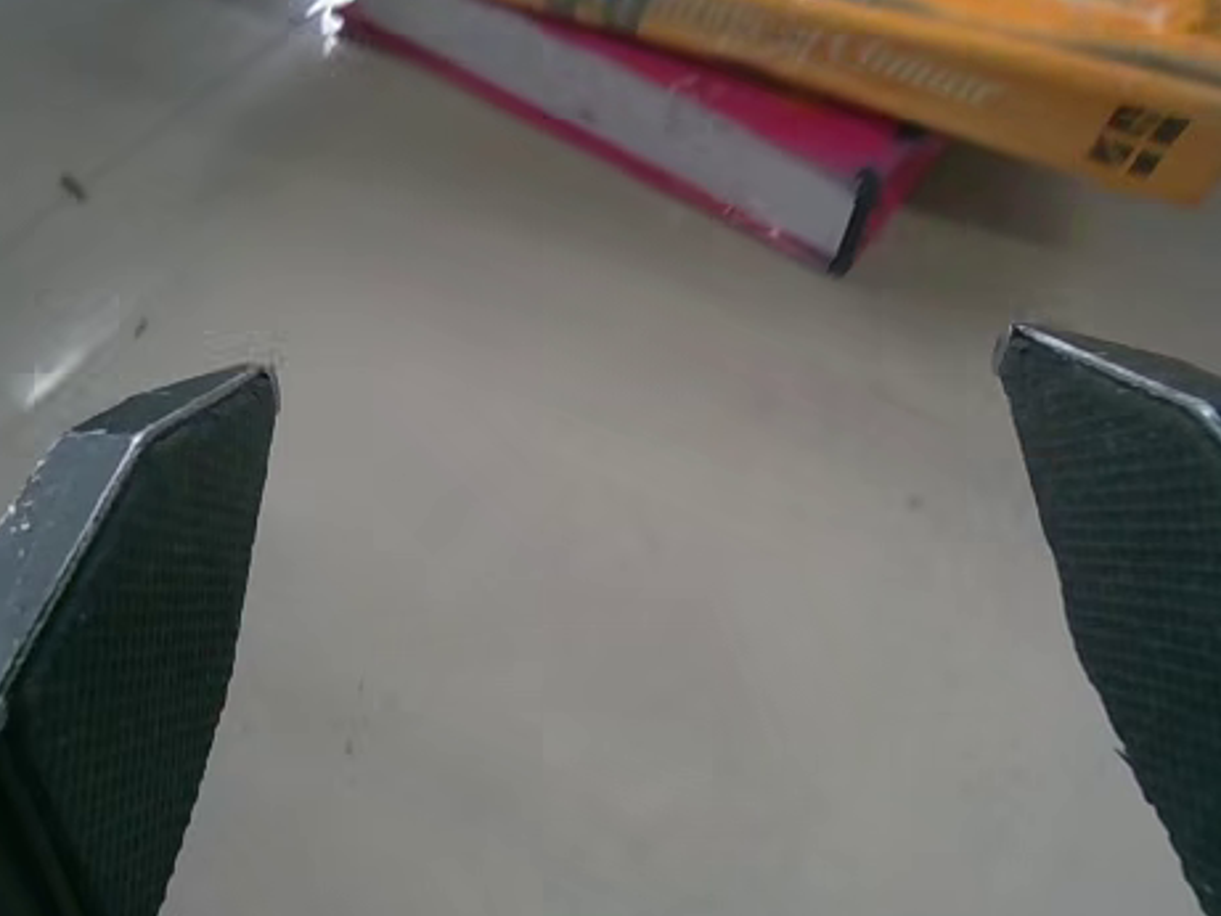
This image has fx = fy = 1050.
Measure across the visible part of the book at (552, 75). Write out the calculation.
Real span ≈ 13.6 cm
Opposite edges: (358, 0), (894, 209)
Apparent span = √((894 - 358)² + (209 - 0)²) = 575 px
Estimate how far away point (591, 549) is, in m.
0.174
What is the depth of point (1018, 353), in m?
0.092
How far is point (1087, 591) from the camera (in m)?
0.086
